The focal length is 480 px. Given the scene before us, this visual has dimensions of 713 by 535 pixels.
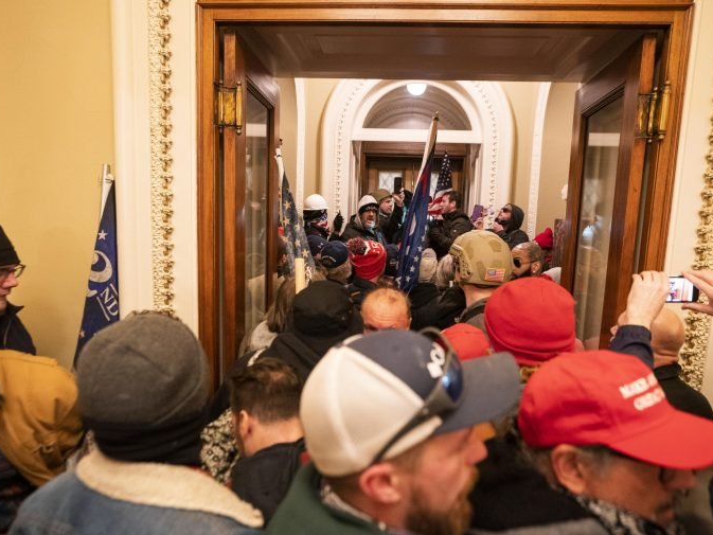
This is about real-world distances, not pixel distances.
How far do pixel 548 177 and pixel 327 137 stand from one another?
9.26ft

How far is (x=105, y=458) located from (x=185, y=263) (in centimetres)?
94

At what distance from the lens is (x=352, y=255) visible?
3.06 m

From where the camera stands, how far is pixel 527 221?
5.94 m

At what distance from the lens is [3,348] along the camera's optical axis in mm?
1655

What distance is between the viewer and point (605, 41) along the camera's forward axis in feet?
6.06

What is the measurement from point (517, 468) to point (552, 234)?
157 inches

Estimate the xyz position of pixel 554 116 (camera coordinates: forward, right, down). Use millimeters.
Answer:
(5219, 2193, -1676)

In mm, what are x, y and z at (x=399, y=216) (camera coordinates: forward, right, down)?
(5123, 469, -545)

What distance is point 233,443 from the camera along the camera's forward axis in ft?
4.32

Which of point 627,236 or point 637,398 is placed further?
point 627,236

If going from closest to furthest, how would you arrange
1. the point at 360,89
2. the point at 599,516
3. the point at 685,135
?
the point at 599,516 → the point at 685,135 → the point at 360,89

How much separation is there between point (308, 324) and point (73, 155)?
42.4 inches

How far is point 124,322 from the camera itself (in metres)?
0.90

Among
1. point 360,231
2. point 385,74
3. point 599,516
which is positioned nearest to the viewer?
point 599,516

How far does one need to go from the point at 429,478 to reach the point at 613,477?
33 cm

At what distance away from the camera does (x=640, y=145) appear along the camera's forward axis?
1.57 meters

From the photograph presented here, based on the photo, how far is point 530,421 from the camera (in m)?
0.85

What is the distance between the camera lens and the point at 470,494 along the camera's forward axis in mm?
822

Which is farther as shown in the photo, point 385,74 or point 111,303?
point 385,74

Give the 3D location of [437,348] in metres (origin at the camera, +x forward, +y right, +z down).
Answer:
(0.77, 0.13, 0.13)

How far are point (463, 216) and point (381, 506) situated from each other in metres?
3.93

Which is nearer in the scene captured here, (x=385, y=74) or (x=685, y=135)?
(x=685, y=135)
